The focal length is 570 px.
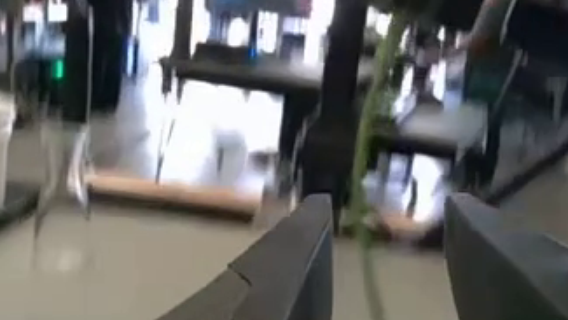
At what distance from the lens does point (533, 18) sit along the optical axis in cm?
25.7

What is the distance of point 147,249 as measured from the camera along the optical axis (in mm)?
675

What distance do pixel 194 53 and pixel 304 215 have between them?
1.365 metres

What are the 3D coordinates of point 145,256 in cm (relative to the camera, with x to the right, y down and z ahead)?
(-15.3, 10.7, 66.0)

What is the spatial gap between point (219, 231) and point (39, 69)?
4.179 metres

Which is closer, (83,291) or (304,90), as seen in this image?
(83,291)

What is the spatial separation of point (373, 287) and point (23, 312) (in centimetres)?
34.6

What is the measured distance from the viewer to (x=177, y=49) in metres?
1.408

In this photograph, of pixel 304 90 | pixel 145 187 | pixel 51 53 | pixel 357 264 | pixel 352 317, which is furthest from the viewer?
pixel 51 53

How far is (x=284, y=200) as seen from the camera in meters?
0.852

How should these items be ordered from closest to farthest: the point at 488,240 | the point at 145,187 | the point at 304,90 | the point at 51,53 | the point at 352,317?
the point at 488,240 < the point at 352,317 < the point at 145,187 < the point at 304,90 < the point at 51,53

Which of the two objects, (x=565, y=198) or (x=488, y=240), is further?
(x=565, y=198)

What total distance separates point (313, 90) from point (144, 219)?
58.3 centimetres

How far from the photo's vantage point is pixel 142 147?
12.662ft

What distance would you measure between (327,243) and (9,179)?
348.3 cm

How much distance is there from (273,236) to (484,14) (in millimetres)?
205

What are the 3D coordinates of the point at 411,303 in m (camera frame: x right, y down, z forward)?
(0.138, 0.153, 0.606)

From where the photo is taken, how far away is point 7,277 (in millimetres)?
590

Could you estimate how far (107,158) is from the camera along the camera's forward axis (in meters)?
3.630

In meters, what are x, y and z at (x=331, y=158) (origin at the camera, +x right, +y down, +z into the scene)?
(0.060, -0.003, 0.704)

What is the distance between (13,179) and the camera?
3238 millimetres

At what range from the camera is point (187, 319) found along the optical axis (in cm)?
6.5

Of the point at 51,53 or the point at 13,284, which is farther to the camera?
the point at 51,53
